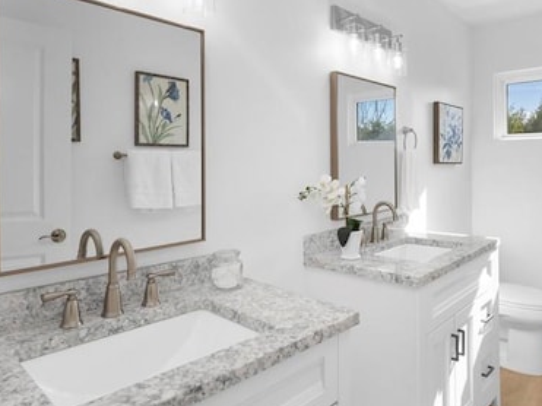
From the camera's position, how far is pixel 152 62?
1413mm

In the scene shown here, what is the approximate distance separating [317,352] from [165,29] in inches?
43.3

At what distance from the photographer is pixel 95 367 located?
3.91 feet

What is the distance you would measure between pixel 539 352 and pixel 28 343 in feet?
9.33

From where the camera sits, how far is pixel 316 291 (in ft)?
6.52

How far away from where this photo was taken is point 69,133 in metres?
1.26

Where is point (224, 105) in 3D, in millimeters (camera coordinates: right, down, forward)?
(-170, -369, 1638)

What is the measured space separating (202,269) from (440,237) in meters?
1.50

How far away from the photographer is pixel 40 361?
112cm

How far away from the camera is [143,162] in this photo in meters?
1.42

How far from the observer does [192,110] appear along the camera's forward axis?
1.51 meters

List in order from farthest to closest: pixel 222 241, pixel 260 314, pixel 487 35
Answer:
pixel 487 35 → pixel 222 241 → pixel 260 314

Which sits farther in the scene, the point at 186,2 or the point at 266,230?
the point at 266,230

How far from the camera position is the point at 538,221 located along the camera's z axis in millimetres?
3174

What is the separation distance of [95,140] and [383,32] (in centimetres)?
166

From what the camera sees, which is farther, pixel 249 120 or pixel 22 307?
pixel 249 120

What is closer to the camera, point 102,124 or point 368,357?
point 102,124

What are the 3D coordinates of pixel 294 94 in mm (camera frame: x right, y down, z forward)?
(109, -489, 1903)

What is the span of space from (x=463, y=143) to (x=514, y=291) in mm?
1169

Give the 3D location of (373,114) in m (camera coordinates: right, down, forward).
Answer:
(0.57, -0.49, 2.30)

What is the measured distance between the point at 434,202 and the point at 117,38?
7.72 feet

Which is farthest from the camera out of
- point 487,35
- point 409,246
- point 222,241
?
point 487,35

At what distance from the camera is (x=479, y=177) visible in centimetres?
344
